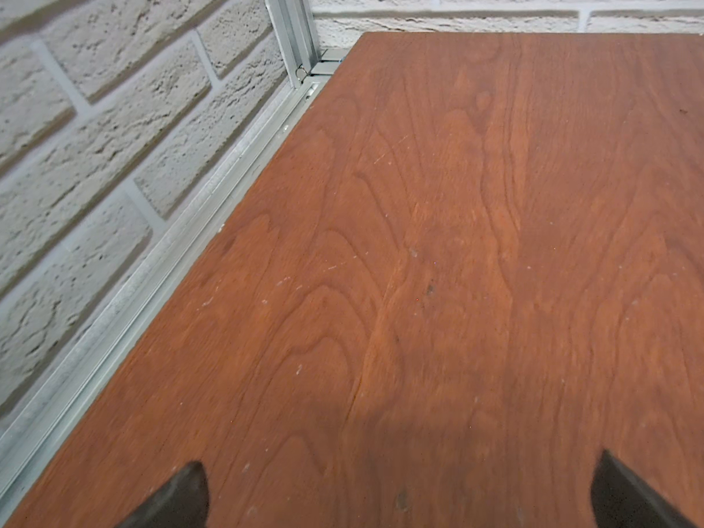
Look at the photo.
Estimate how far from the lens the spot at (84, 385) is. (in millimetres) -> 276 millimetres
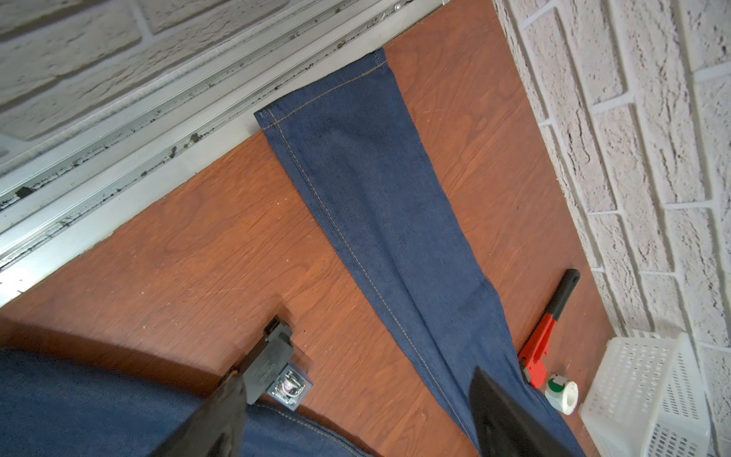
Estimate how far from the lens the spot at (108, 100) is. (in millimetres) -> 215 millimetres
